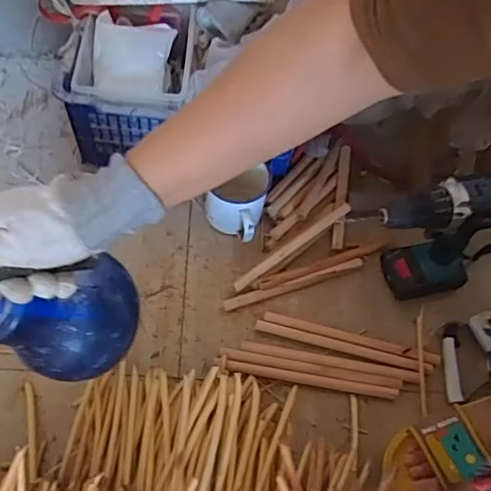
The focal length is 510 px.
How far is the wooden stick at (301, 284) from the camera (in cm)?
75.5
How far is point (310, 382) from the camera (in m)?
0.688
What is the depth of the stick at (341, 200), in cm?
79.4
